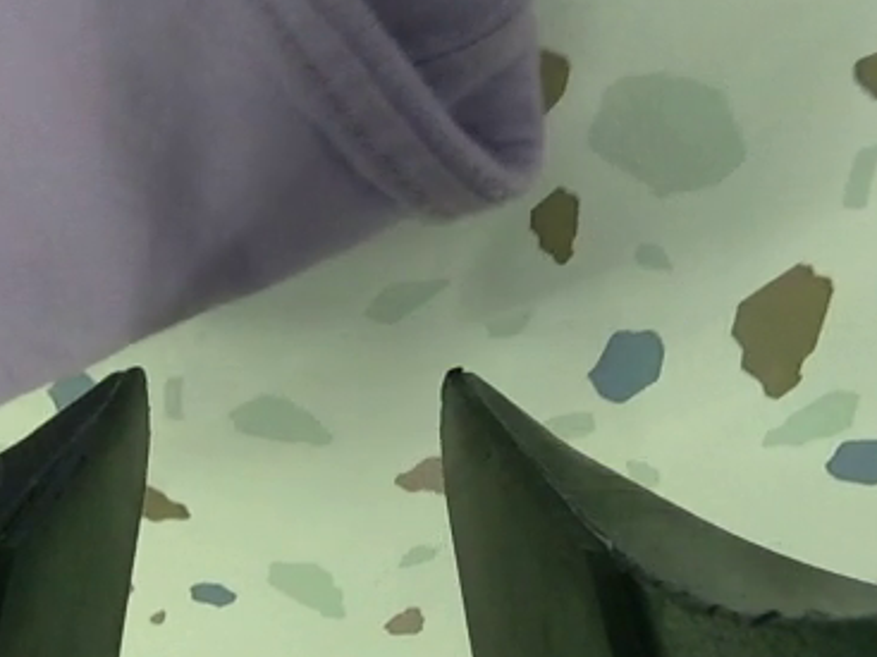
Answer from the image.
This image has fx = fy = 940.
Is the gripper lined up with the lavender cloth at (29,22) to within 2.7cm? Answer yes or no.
No.
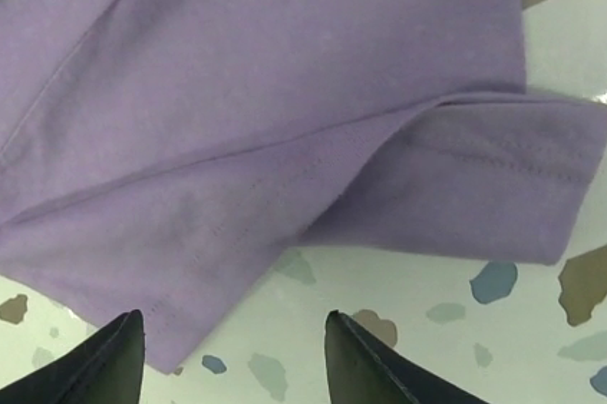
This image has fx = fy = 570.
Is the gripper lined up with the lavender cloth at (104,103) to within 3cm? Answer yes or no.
No.
